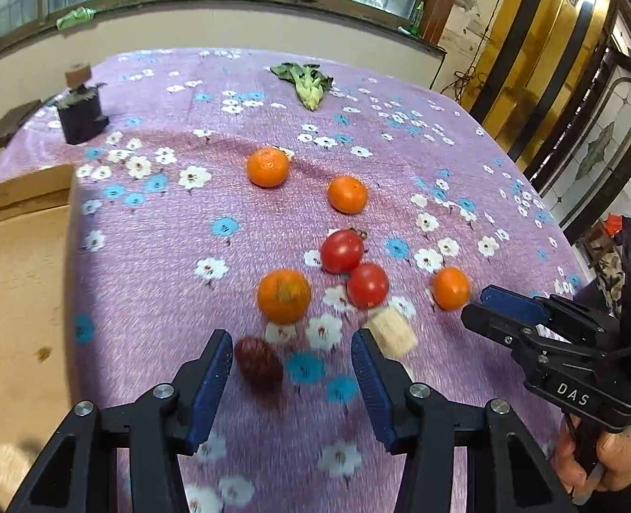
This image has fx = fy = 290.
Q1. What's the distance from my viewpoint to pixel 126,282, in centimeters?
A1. 16 cm.

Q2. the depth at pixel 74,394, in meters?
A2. 0.09 m.

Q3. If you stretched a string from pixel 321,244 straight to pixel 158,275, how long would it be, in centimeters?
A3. 12 cm.

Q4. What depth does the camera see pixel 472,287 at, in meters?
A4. 0.22 m.

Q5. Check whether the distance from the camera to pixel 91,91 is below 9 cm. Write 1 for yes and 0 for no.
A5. 0

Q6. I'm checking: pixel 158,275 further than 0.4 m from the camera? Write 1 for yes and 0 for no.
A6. 0

